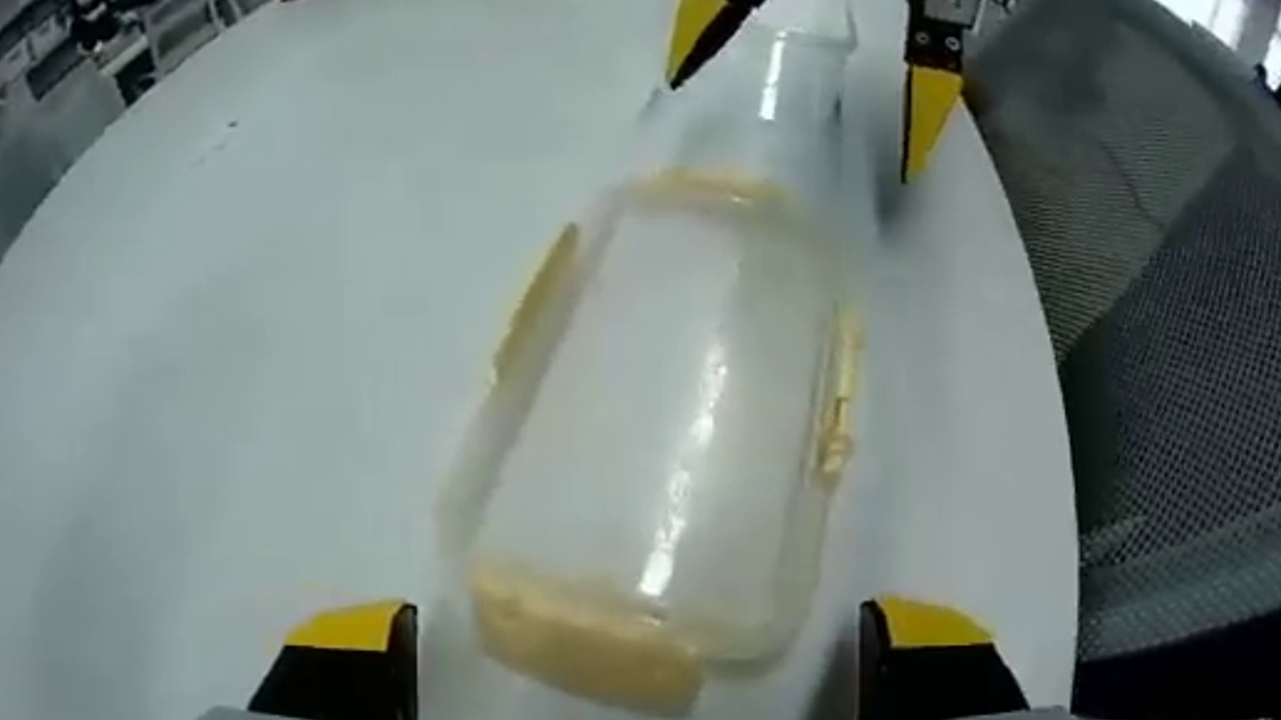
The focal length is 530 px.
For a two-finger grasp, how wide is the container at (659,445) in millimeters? 118
